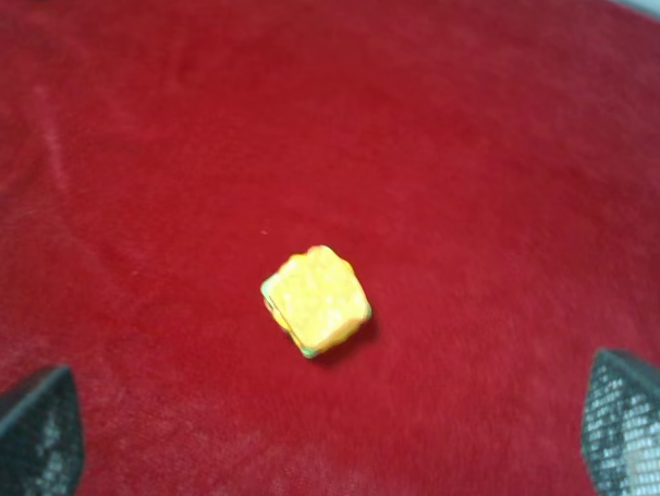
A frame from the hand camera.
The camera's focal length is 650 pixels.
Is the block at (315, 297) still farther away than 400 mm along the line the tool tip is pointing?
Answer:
no
